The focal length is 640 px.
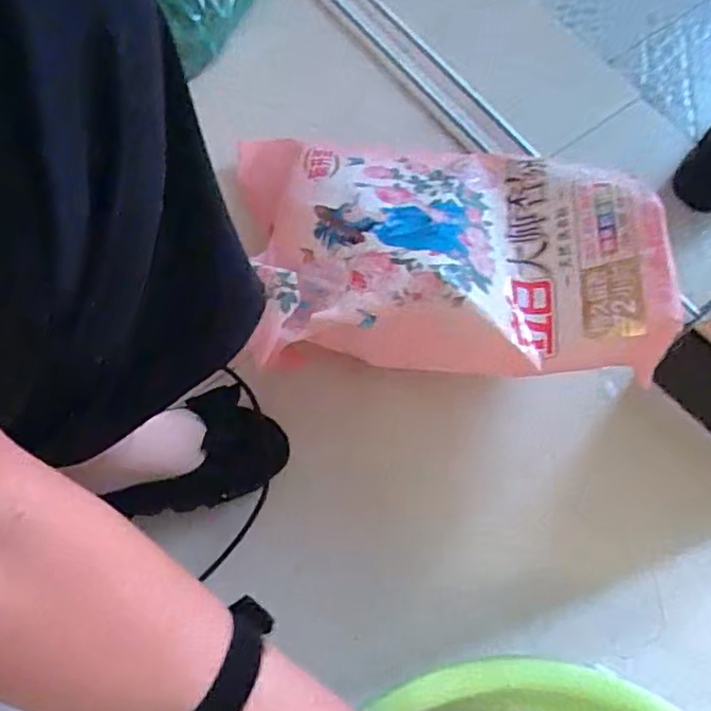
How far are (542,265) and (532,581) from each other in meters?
0.278

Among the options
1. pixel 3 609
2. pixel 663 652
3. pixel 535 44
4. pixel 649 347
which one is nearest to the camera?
pixel 3 609

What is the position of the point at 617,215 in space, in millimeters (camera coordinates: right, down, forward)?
(220, -118, 534)

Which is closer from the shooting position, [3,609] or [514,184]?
[3,609]

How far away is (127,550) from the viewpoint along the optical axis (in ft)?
0.884

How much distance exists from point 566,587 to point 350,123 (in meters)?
0.661

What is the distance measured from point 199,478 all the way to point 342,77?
1.949 feet

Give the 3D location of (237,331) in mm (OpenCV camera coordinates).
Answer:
(-76, -15, 411)

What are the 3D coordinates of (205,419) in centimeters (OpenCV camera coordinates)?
(-12.9, 5.5, 54.9)

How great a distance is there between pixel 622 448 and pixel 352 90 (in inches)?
22.96

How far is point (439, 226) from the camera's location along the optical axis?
540mm

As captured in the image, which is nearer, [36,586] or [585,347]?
[36,586]

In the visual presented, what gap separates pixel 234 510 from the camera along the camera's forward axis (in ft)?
1.824

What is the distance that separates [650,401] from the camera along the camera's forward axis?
0.590 m

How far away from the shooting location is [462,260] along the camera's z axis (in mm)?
521

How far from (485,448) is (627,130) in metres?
0.459

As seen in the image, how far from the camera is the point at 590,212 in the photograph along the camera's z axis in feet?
1.799

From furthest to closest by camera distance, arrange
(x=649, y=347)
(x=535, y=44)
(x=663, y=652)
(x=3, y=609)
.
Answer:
1. (x=535, y=44)
2. (x=663, y=652)
3. (x=649, y=347)
4. (x=3, y=609)

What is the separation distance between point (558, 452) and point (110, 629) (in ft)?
1.403

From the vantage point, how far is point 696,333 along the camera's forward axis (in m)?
0.544

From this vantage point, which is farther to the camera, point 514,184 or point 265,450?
point 514,184

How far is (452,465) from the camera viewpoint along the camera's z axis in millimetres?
570

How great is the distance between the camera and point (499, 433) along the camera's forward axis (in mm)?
564
